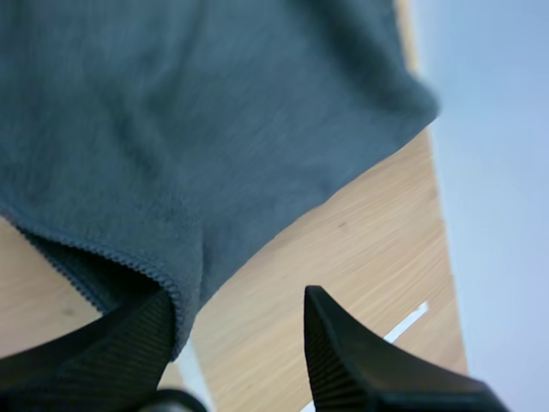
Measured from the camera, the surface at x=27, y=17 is 154 mm away.
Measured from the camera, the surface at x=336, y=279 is 278 mm away.
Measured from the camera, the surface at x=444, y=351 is 378 mm away.
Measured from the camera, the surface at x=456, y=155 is 333 mm away.
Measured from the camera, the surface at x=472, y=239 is 350 mm away.
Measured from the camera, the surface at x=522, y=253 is 312 mm away.
